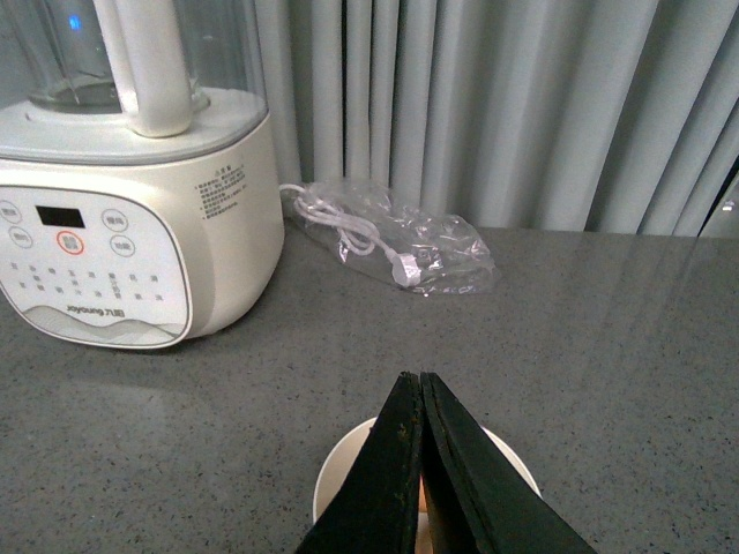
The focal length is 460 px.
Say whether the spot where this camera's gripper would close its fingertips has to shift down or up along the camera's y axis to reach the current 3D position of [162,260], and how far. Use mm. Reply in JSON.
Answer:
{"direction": "up", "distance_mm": 38}

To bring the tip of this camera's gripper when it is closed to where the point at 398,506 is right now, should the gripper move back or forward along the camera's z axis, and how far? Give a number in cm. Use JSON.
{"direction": "back", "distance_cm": 3.8}

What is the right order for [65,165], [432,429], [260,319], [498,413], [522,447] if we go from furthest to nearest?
[260,319] → [498,413] → [522,447] → [65,165] → [432,429]

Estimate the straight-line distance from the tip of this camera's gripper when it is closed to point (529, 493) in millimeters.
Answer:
39

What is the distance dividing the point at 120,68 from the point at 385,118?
0.29 metres

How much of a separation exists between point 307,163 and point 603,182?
379 millimetres

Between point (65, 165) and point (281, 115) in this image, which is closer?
point (65, 165)

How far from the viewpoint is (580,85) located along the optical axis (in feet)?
1.69

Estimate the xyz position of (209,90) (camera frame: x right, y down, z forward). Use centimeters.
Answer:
(-13.7, -16.5, 39.1)

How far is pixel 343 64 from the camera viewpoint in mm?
495

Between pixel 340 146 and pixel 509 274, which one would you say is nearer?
pixel 509 274

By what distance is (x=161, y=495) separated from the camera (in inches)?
11.10

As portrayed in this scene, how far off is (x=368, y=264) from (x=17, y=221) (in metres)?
0.30

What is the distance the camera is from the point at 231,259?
13.83 inches

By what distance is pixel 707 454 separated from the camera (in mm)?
317

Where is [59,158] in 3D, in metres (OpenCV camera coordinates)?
(-0.194, -0.078, 0.285)

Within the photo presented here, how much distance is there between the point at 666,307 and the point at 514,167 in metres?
0.23

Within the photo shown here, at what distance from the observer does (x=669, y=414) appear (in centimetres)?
34.5

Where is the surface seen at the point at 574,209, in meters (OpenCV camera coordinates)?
(0.262, -0.095, 0.588)

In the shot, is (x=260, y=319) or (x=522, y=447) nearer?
(x=522, y=447)

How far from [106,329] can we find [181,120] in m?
0.17

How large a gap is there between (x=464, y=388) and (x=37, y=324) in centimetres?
33.9

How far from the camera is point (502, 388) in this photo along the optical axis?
362 millimetres

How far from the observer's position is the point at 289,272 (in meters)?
0.49

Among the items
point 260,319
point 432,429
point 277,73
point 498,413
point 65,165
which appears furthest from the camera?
point 277,73

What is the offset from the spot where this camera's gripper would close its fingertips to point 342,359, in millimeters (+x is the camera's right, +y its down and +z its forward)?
(-31, 41, 283)

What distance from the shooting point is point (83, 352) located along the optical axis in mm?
382
